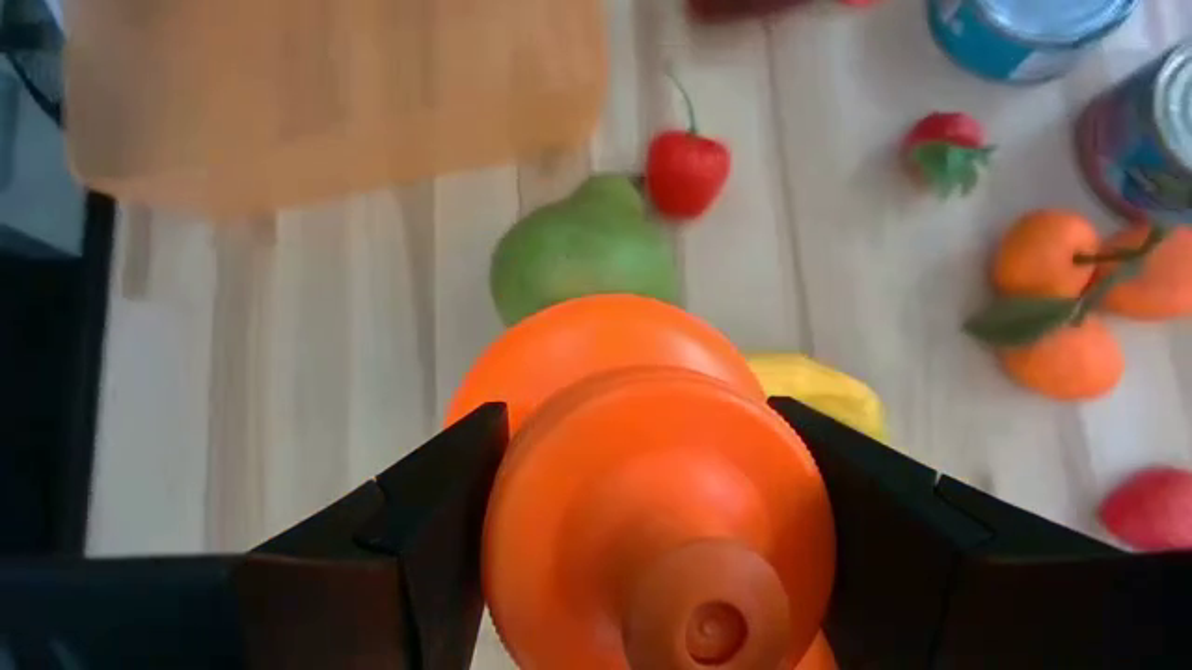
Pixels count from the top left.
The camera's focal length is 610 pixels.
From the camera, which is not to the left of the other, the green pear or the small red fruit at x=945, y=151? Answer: the small red fruit
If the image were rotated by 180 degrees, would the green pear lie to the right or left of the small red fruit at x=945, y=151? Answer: right
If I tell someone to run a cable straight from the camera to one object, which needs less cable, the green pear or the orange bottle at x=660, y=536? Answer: the orange bottle
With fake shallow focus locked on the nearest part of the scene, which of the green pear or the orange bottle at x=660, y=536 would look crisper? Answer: the orange bottle
